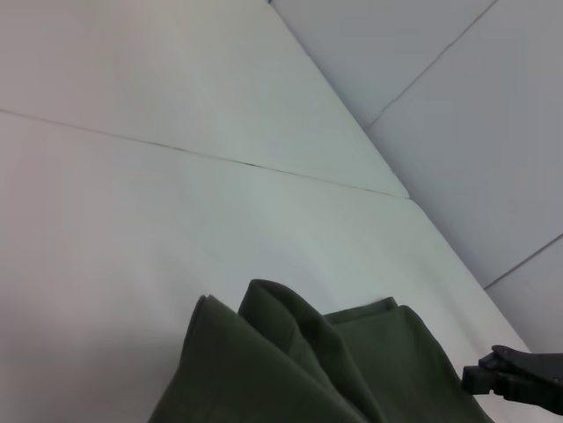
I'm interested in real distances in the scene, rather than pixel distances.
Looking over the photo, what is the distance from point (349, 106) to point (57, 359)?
0.943m

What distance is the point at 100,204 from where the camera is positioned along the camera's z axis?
403mm

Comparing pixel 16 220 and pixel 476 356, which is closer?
pixel 16 220

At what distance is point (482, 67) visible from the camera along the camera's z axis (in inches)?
38.72

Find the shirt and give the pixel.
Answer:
(299, 361)

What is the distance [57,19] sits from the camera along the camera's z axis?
0.545 meters

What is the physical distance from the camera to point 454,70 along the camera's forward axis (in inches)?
39.92

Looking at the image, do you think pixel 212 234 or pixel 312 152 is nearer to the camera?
pixel 212 234

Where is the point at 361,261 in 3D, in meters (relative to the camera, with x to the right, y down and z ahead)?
(0.104, 0.056, 0.656)

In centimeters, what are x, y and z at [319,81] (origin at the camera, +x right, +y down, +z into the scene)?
(9.0, -27.6, 110.8)

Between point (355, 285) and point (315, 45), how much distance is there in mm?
748

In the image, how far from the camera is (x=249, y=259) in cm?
48.9

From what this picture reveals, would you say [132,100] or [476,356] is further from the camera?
[476,356]

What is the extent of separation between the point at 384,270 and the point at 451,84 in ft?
1.620

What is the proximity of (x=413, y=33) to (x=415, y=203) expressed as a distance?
34.4 cm

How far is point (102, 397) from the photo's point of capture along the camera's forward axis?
0.980ft

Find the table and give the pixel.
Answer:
[175,220]

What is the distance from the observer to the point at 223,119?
2.154 ft

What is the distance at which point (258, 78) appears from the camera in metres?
0.851
